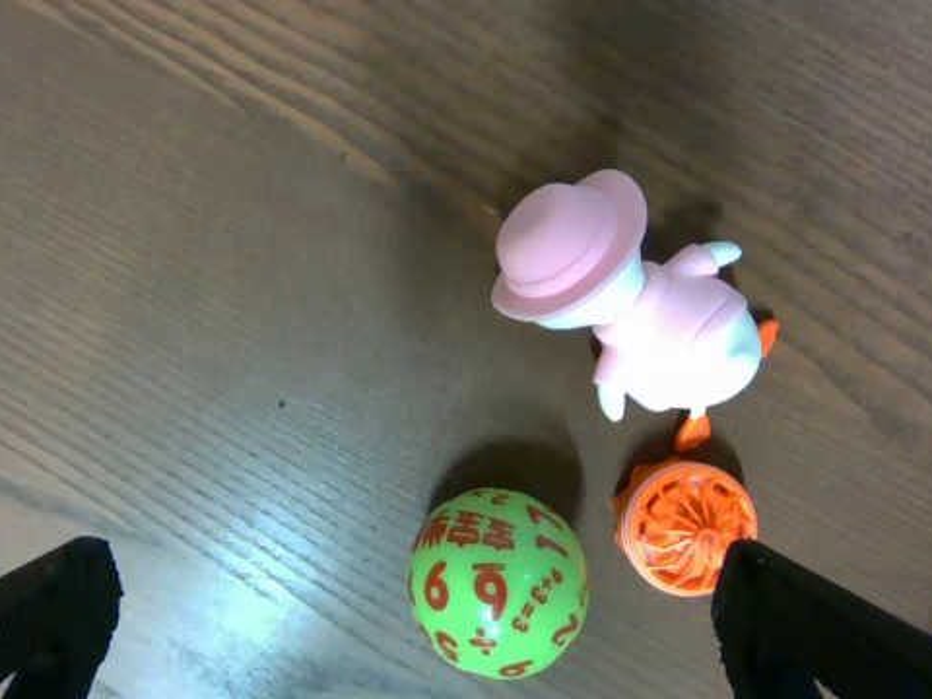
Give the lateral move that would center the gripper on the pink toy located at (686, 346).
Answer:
10.1 cm to the right
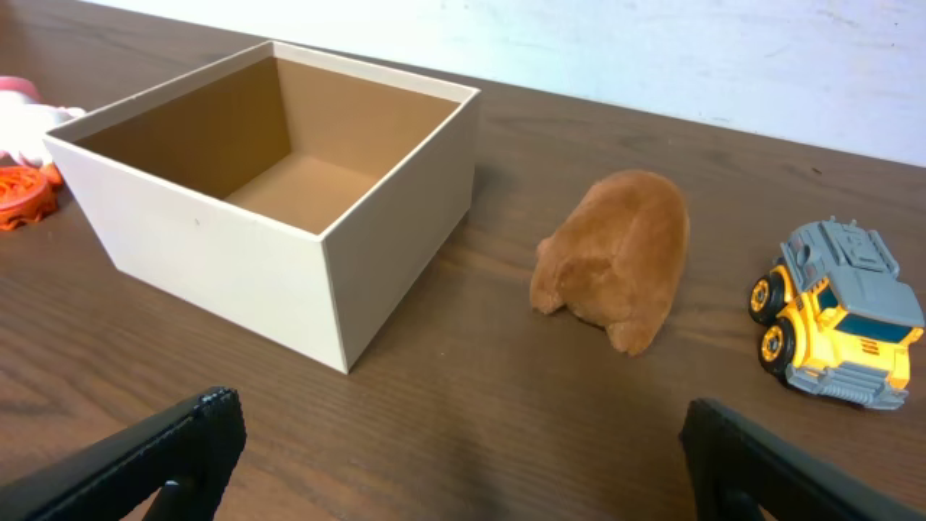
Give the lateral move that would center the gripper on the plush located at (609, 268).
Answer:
8.4 cm to the right
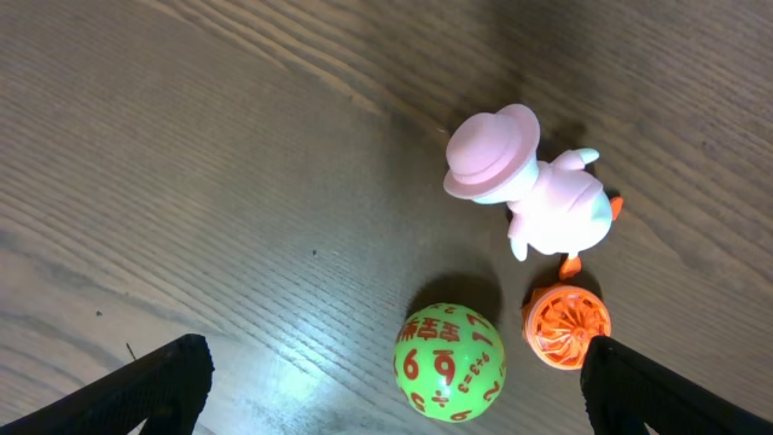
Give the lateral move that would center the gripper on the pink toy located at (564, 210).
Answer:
10.1 cm to the right
